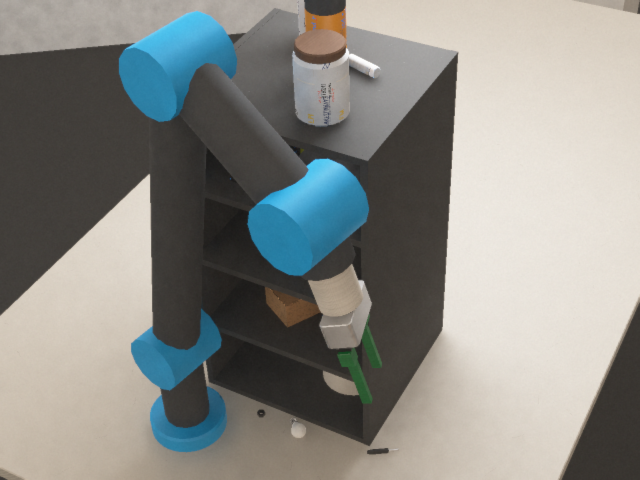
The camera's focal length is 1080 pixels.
Between the jar at pixel (321, 77) and the spot at pixel (37, 313), the lens is nearest to the jar at pixel (321, 77).
Of the two, the spot at pixel (304, 403) and the marker at pixel (363, 66), the one nearest the camera is the marker at pixel (363, 66).
A string stretched from the marker at pixel (363, 66) to the spot at pixel (304, 403) would measure 2 ft.
The scene depth at the spot at pixel (501, 94) is 9 ft.
The distance from the camera to the spot at pixel (422, 284) is 6 ft.
The estimated depth of the spot at pixel (142, 239) from the camera is 8 ft.
The range from the camera to the spot at pixel (452, 290) is 7 ft.
The spot at pixel (321, 7) lies at roughly 5 ft from the camera.
